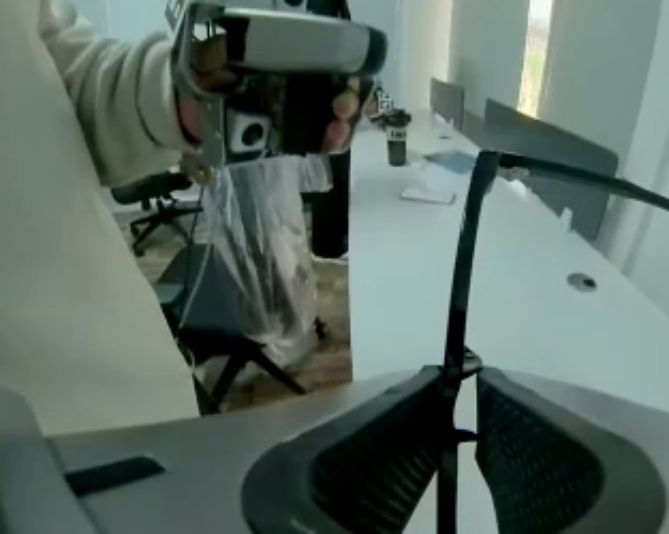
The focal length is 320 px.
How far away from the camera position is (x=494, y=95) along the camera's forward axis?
1.334 metres

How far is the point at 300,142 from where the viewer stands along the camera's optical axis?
8.99 inches

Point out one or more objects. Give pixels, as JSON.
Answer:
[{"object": "glasses", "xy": [458, 250]}]

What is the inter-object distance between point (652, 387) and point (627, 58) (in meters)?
0.879

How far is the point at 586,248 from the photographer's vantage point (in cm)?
60.7

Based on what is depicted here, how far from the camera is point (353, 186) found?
102.8cm

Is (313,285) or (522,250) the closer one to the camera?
(522,250)

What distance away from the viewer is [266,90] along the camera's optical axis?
0.211 m

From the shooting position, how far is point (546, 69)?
89.9 centimetres

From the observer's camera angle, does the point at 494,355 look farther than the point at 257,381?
No

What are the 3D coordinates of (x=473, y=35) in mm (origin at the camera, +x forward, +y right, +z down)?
(1447, 716, -1353)

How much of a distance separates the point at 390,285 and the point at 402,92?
77.71 inches

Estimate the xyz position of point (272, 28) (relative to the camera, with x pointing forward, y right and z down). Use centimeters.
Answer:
(14.5, -4.0, -11.7)

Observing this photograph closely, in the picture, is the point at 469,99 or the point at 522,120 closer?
the point at 522,120

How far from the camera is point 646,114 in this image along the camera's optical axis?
1.309 feet

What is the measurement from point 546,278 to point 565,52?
2.964 ft

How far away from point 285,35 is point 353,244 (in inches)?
24.78

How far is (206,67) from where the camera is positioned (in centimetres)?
19.1
